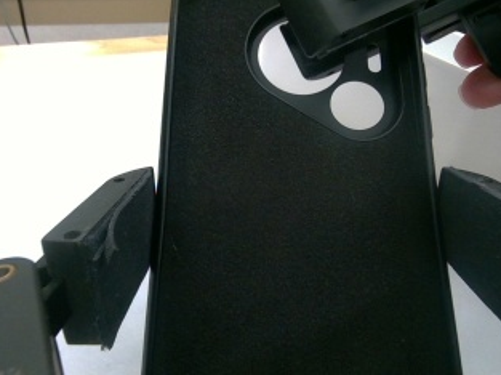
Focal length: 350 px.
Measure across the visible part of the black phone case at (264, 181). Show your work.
True size ≈ 7.2 cm
Edge pixels: (158, 181), (434, 183)
Size in pixels = sqrt((434 - 158)^2 + (183 - 181)^2) = 276 px
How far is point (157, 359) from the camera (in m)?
0.075
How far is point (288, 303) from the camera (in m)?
0.079
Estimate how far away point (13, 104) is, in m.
0.264
